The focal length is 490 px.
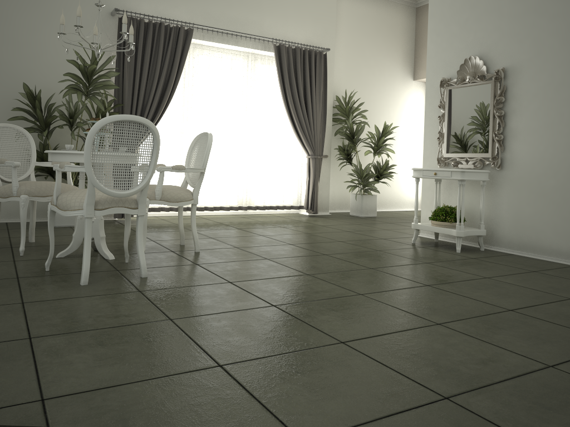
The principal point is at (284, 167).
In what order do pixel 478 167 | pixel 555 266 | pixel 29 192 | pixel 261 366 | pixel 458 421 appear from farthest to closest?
1. pixel 478 167
2. pixel 555 266
3. pixel 29 192
4. pixel 261 366
5. pixel 458 421

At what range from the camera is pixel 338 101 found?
26.8 feet

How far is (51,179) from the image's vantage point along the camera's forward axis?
597cm

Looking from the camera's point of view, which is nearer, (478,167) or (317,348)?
(317,348)

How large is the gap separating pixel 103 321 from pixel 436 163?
428 centimetres

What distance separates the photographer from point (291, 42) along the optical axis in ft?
24.4

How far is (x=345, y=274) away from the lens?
3.57m

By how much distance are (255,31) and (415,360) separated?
6113mm

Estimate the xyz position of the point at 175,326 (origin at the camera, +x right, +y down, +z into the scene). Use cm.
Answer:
(-52, 75, 232)

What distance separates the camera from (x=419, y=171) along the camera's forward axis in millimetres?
5177

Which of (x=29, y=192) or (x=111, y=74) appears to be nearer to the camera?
(x=29, y=192)

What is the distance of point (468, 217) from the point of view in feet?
17.3

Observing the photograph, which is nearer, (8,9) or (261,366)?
(261,366)

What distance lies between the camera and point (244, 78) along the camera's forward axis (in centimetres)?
723

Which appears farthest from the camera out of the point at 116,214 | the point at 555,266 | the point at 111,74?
the point at 116,214

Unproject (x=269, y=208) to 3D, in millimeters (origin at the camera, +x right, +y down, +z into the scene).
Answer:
(-240, 623, 7439)

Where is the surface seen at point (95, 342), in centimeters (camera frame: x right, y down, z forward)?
(-80, 74, 208)

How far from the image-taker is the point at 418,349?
6.98ft

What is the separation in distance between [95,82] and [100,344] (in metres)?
4.16

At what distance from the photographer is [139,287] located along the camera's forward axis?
3.01m

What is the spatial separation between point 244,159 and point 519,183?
12.6 ft

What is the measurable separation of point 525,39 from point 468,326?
337 centimetres

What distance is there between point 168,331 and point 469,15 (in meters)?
4.64
